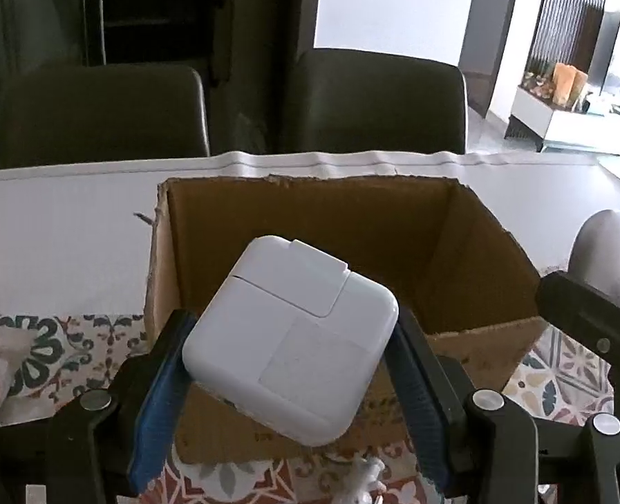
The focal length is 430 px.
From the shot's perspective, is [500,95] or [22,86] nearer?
[22,86]

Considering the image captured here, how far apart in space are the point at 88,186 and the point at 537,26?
280.4cm

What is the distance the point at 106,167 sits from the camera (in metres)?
0.56

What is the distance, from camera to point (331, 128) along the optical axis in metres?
0.81

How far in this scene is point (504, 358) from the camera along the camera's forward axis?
0.24 metres

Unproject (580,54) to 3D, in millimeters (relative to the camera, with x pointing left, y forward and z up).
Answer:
(-1995, 2375, 1366)

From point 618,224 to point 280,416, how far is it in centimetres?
14.5

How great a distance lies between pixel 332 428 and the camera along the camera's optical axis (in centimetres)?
9.1

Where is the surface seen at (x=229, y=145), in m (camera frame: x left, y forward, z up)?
(0.341, 1.748, 0.451)

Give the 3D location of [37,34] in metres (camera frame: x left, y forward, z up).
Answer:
(0.957, 1.122, 0.743)

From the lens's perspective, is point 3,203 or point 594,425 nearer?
point 594,425

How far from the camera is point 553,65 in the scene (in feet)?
7.89

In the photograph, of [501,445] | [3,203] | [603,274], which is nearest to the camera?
[501,445]

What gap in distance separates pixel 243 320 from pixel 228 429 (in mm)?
166

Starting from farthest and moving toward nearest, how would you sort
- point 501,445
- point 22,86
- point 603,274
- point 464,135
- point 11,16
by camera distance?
point 11,16, point 464,135, point 22,86, point 603,274, point 501,445

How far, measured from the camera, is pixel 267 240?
0.11m

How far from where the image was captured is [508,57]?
2.54 m

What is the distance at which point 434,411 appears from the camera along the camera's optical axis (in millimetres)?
80

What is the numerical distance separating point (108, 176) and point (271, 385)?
54.1 centimetres

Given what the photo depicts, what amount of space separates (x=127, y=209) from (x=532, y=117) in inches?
103.81

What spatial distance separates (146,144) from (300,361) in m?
0.60

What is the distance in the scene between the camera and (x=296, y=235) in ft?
1.08

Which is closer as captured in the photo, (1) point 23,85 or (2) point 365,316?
(2) point 365,316
